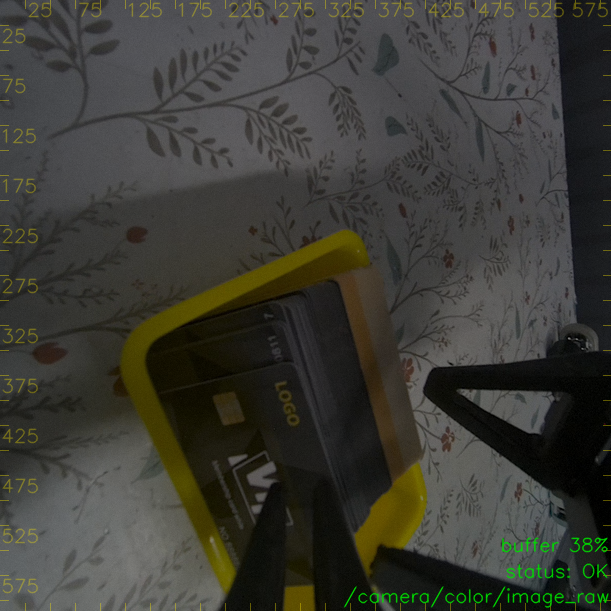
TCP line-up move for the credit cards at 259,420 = 0.012 m left, 0.004 m up.
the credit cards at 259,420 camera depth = 0.115 m.
